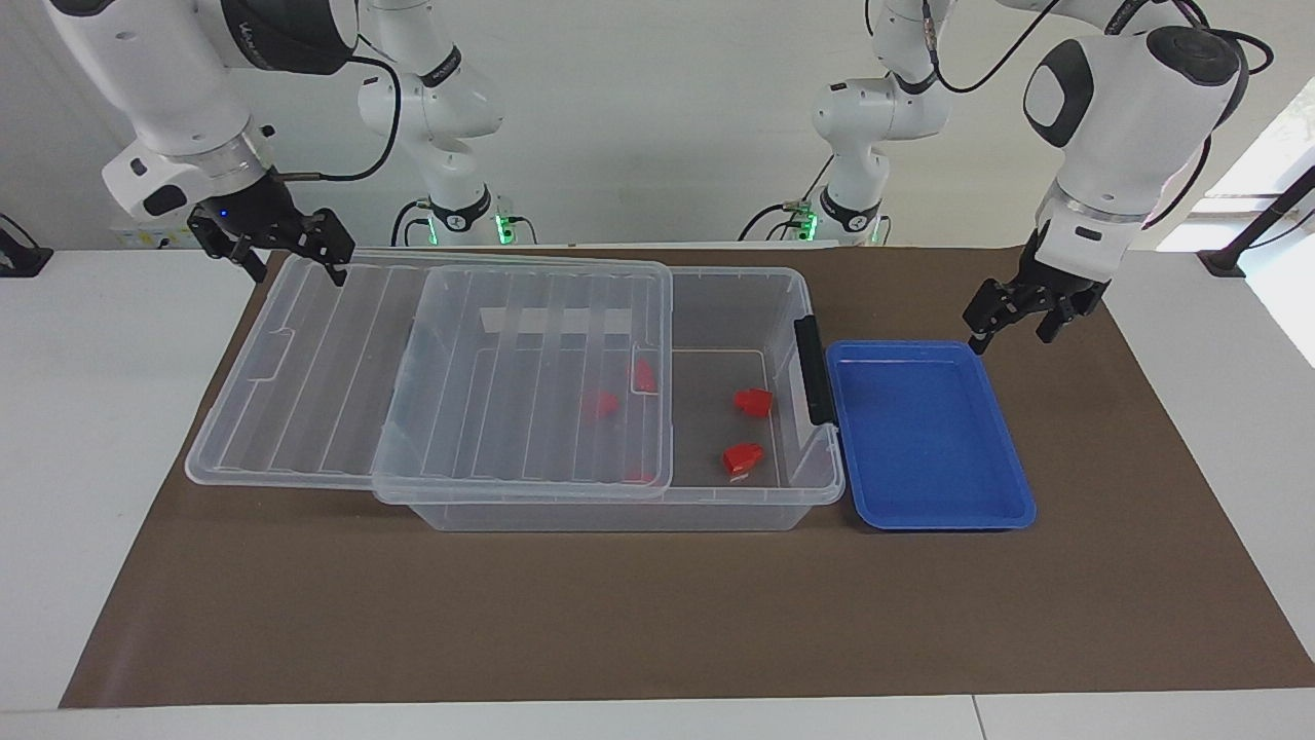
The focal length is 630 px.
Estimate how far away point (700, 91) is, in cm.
165.4
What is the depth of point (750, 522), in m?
0.921
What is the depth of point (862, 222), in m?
1.315
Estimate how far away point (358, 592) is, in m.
0.853
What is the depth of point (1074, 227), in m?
0.576
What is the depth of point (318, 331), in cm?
88.1
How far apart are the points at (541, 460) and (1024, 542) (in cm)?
70.0
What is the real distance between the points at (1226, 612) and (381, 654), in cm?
113.5
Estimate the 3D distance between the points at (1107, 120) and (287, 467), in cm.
91.8
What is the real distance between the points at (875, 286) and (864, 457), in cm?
37.7
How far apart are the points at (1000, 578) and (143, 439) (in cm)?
129.2
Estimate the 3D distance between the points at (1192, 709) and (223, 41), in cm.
127.5
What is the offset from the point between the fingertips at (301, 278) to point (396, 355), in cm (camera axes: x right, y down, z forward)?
5.6, 8.6, 12.9
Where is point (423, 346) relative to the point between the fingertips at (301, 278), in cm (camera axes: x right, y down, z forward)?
8.7, 7.4, 14.7
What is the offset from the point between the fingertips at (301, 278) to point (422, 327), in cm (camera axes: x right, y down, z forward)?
7.9, 4.6, 16.5
